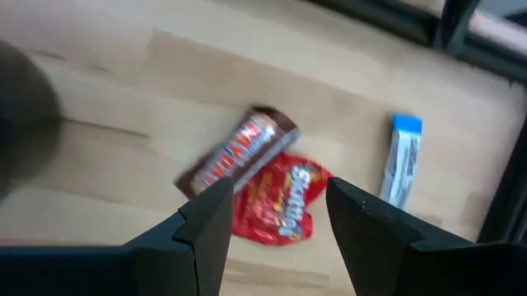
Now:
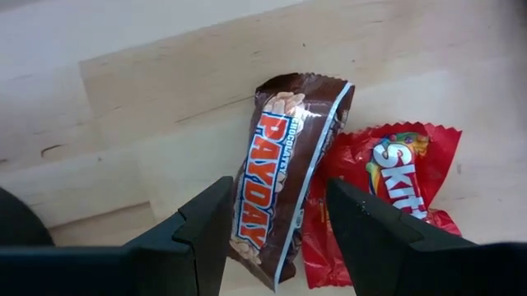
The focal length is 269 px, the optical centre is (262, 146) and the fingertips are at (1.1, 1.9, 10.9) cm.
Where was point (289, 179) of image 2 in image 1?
[250, 162]
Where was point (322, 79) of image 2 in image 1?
[286, 118]
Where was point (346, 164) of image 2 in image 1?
[276, 168]
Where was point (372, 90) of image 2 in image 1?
[306, 137]
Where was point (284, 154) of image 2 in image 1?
[253, 148]
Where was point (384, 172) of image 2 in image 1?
[293, 182]
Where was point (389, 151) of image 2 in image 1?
[300, 172]
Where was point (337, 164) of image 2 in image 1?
[271, 166]
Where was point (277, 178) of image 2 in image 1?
[243, 158]
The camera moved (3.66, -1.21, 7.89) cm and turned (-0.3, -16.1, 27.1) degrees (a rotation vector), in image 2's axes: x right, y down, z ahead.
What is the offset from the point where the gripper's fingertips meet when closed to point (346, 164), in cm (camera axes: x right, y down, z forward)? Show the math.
Same point in image 1: (276, 168)
Lens distortion: small
Corrected for the turn = (276, 168) rotated by (0.3, 16.1, -27.1) degrees = (361, 140)
Disparity in y = 140 - 164 = -24 px
Pixels from centre = 140 - 146 = -6 px
Depth = (focal length * move down - pixels from centre * move ahead) / disparity = (269 * (-1.21) - (-6) * 7.89) / (-24) = (-325.49 - (-47.34)) / (-24) = -278.15 / (-24) = 11.6 cm
Right of the camera = (x - centre x) * depth / focal length = (346 - 262) * 11.6 / 269 = 3.6 cm
Down from the camera = (y - centre y) * depth / focal length = (164 - 146) * 11.6 / 269 = 0.8 cm
Offset = (right, down, depth) - fingertips = (3.6, 0.8, 11.6) - (1.1, 1.9, 10.9) = (2.5, -1.1, 0.7) cm
Between the fingers? maybe
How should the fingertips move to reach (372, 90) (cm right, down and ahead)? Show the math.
Same point in image 1: (306, 137)
Lens distortion: small
Corrected for the turn = (306, 137) rotated by (0.3, 16.1, -27.1) degrees = (376, 95)
Disparity in y = 95 - 90 = 5 px, too small to triangulate
Depth by eye: about 12.6 cm
Right of the camera = (x - centre x) * depth / focal length = (372 - 262) * 12.6 / 269 = 5.2 cm
Down from the camera = (y - centre y) * depth / focal length = (90 - 146) * 12.6 / 269 = -2.6 cm
Offset = (right, down, depth) - fingertips = (5.2, -2.6, 12.6) - (1.1, 1.9, 10.9) = (4.1, -4.5, 1.7) cm
Between the fingers? no
